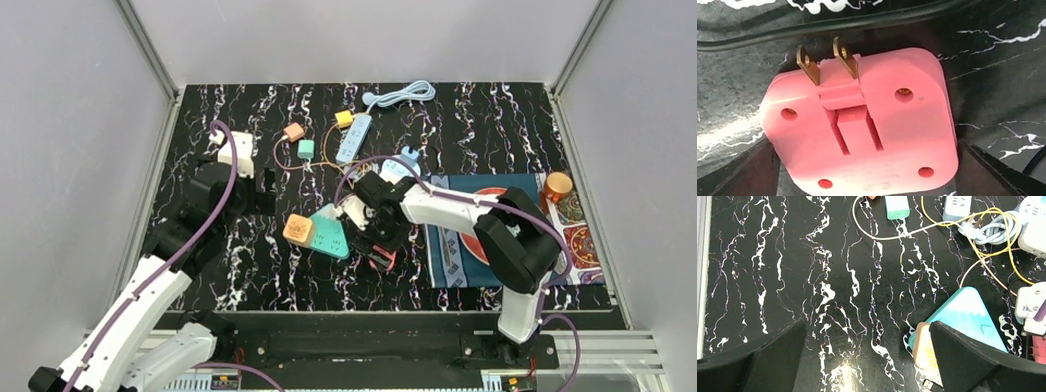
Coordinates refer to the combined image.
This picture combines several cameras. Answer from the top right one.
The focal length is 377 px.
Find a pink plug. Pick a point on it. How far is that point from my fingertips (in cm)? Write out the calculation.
Where the fingertips would meet: pixel (865, 145), depth ≈ 14.9 cm
Pink plug: pixel (861, 121), depth ≈ 12.6 cm
Ahead = object depth − fingertip depth = 12.6 − 14.9 = -2.3 cm
Right of the fingertips ≈ -0.1 cm
Down from the fingertips ≈ -1.1 cm
Distance = √(ahead² + right² + down²) = √((-2.3)² + (-0.1)² + (-1.1)²) = 2.6 cm
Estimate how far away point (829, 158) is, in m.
0.138
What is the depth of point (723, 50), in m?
0.134
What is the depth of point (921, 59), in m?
0.116
